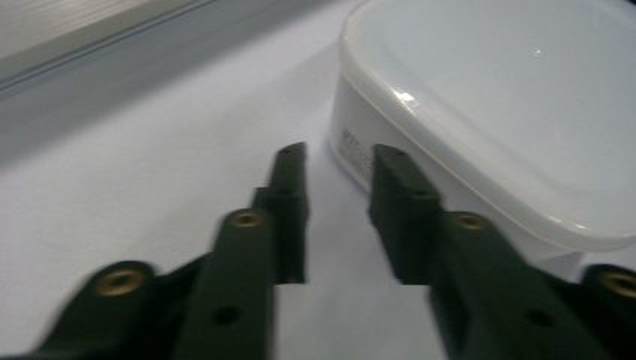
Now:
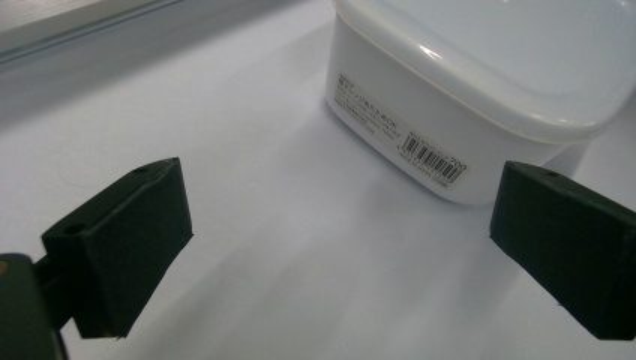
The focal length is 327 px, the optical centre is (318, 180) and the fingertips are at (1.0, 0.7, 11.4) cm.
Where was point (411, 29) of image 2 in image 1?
[418, 96]
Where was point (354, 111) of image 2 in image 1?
[360, 167]
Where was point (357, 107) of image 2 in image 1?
[363, 164]
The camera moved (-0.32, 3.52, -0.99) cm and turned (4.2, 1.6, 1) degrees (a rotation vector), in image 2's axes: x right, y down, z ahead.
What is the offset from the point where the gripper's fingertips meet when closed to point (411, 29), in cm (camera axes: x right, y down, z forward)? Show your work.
Same point in image 1: (418, 96)
Lens distortion: small
Without the rotation = (418, 96) rotated by (-4.2, -1.6, -1) degrees = (405, 120)
Shift in y = 120 - 29 = 91 px
Pixels from centre = 120 - 180 = -60 px
Depth = (focal length * move down - pixels from centre * move ahead) / shift = (327 * 3.52 - (-60) * (-0.99)) / 91 = (1151.04 - 59.4) / 91 = 1091.64 / 91 = 12.0 cm
Right of the camera = (x - centre x) * depth / focal length = (411 - 318) * 12.0 / 327 = 3.4 cm
Down from the camera = (y - centre y) * depth / focal length = (29 - 180) * 12.0 / 327 = -5.5 cm
From the fingertips = (right, down, depth) - fingertips = (3.4, -5.5, 12.0) - (1.0, 0.7, 11.4) = (2.4, -6.2, 0.6) cm
Between the fingers? no
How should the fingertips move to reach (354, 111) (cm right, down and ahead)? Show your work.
Same point in image 1: (360, 167)
Lens distortion: small
Without the rotation = (360, 167) rotated by (-4.2, -1.6, -1) degrees = (351, 190)
Shift in y = 190 - 111 = 79 px
Pixels from centre = 190 - 180 = 10 px
Depth = (focal length * move down - pixels from centre * move ahead) / shift = (327 * 3.52 - 10 * (-0.99)) / 79 = (1151.04 - (-9.9)) / 79 = 1160.94 / 79 = 14.7 cm
Right of the camera = (x - centre x) * depth / focal length = (354 - 318) * 14.7 / 327 = 1.6 cm
Down from the camera = (y - centre y) * depth / focal length = (111 - 180) * 14.7 / 327 = -3.1 cm
From the fingertips = (right, down, depth) - fingertips = (1.6, -3.1, 14.7) - (1.0, 0.7, 11.4) = (0.6, -3.8, 3.3) cm
Between the fingers? no
